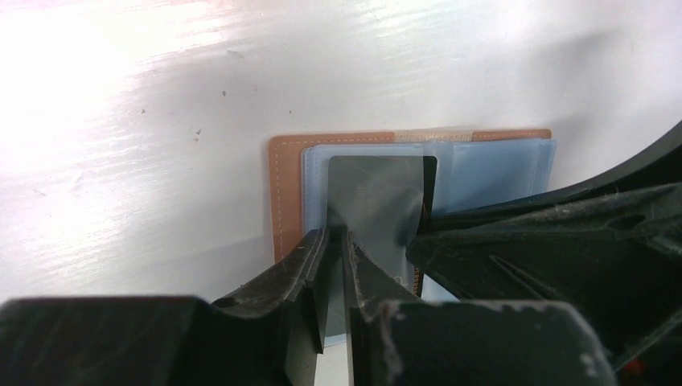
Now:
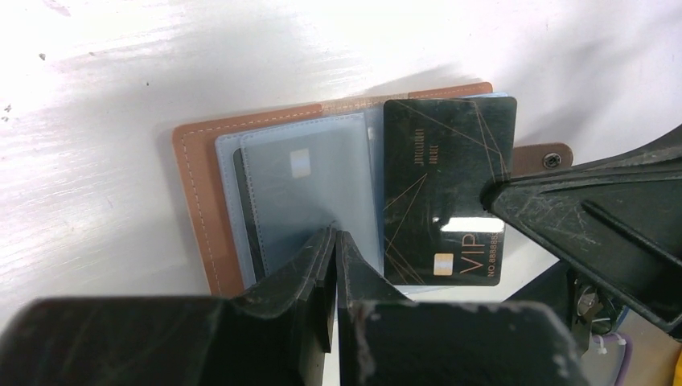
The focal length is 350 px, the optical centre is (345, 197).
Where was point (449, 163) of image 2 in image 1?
moved
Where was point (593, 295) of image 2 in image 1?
hidden
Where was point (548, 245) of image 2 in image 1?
moved
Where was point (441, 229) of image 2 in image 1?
moved
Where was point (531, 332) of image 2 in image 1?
on the gripper
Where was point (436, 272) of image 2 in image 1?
hidden
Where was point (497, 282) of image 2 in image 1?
hidden
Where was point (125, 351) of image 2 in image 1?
on the gripper
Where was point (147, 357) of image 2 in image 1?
on the gripper
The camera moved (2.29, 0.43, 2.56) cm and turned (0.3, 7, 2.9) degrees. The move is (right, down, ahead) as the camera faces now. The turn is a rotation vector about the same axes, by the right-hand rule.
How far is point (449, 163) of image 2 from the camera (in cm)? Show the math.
Same point in image 1: it moved, so can't triangulate
Depth ~ 15.0 cm
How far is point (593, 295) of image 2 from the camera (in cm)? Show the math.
Same point in image 1: hidden, so can't triangulate
Depth ~ 32.1 cm
